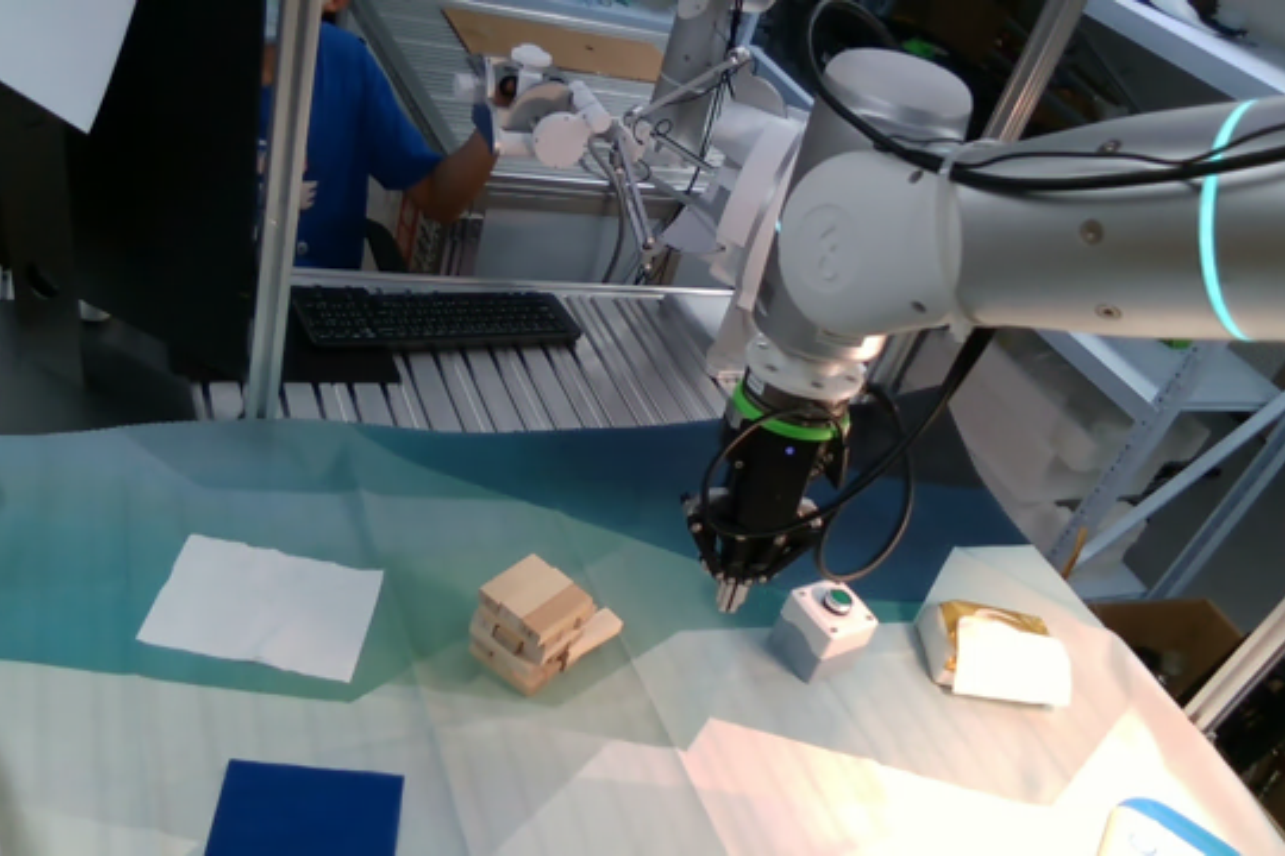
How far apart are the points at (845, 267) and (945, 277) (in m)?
0.058
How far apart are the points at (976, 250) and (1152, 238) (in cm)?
8.4
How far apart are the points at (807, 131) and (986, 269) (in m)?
0.253
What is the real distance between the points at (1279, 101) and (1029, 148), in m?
0.103
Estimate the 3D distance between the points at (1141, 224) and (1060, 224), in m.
0.036
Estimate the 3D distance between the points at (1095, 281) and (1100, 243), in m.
0.018
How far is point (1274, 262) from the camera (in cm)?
40.8
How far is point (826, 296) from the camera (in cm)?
57.5
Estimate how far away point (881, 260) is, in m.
0.544
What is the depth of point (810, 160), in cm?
71.3
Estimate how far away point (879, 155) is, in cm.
56.0
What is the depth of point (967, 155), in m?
0.524
